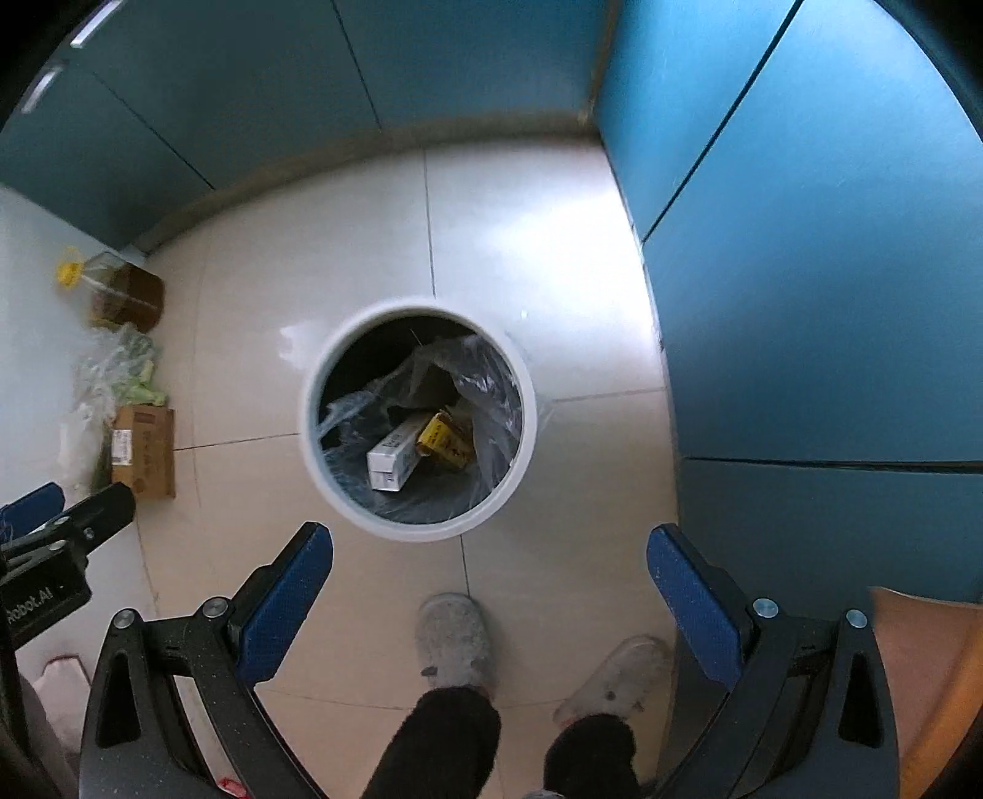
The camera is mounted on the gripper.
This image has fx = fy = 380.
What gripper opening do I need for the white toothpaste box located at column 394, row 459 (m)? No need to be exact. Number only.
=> 0.05
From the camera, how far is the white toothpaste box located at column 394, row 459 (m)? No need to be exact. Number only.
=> 0.42
